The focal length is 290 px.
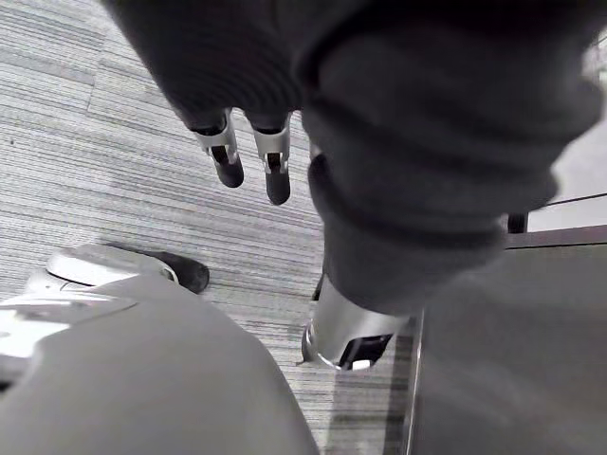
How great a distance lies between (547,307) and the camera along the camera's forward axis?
0.894 feet

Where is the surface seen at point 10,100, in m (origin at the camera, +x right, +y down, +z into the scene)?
(-0.496, -0.225, 0.466)

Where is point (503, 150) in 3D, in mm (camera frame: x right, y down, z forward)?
(31, -14, 46)

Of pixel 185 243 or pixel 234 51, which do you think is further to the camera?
pixel 185 243

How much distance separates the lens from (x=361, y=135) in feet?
0.182

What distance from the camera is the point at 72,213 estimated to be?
0.494m

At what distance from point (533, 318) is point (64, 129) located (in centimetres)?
72.1

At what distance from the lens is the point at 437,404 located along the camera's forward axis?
1.221ft

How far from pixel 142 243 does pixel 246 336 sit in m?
0.458

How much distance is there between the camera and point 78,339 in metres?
0.111

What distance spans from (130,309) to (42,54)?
0.599 metres

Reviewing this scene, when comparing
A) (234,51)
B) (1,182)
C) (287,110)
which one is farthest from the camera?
(1,182)

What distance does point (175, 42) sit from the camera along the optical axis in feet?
0.215

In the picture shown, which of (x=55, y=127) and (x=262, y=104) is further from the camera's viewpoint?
(x=55, y=127)

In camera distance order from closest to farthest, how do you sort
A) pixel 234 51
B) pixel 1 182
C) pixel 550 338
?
pixel 234 51 < pixel 550 338 < pixel 1 182

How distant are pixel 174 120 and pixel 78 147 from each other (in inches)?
6.51

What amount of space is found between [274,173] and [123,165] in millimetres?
463

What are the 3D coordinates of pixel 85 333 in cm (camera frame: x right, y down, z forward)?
(-9.2, 3.9, 11.7)

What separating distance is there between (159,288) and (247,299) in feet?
1.242

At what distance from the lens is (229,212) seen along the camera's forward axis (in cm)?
57.0

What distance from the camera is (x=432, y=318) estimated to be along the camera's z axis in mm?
408

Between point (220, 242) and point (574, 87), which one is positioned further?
point (220, 242)

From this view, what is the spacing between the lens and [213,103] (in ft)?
0.291
